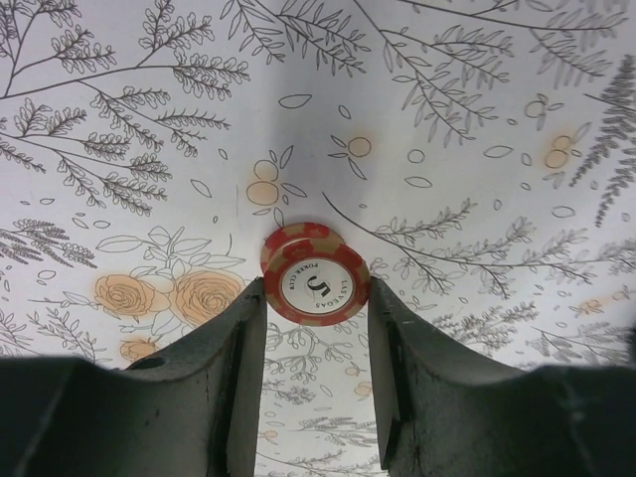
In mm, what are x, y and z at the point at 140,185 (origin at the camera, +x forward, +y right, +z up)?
(152, -72, 21)

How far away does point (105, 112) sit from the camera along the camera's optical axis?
136 mm

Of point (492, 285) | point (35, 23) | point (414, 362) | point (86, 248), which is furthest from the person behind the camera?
point (492, 285)

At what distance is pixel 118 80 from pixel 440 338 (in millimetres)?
130

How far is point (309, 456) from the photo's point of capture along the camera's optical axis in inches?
10.81

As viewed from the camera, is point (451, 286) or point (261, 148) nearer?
point (261, 148)

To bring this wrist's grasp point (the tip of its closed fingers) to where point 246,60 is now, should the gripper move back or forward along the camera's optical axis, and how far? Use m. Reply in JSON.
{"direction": "back", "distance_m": 0.021}

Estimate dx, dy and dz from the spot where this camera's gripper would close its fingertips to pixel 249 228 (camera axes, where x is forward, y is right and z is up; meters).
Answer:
(0.016, -0.029, 0.025)

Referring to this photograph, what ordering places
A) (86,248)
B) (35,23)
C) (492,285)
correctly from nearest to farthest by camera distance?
(35,23) → (86,248) → (492,285)

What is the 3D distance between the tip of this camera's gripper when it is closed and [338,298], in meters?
0.010

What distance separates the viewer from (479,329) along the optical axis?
0.206 meters

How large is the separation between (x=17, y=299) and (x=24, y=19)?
4.99 inches

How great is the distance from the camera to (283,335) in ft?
0.666

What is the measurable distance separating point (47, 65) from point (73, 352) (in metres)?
0.147

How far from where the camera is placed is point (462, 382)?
0.153 feet

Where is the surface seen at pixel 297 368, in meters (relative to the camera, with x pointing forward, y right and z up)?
(0.219, -0.015, -0.072)

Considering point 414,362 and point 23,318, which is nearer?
point 414,362

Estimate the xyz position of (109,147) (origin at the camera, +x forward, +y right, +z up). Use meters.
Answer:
(0.143, -0.079, 0.034)

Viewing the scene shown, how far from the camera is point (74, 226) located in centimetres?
16.2

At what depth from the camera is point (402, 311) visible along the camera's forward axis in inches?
4.25

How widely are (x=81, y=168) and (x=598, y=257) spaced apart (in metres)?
0.227

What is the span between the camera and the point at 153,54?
126mm

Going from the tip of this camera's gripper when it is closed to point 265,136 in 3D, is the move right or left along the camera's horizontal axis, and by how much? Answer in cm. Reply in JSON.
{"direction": "left", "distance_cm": 1.9}

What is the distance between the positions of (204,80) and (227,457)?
0.114 meters

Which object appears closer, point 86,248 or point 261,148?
point 261,148

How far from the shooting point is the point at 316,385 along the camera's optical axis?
0.747 feet

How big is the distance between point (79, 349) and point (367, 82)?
19.5 centimetres
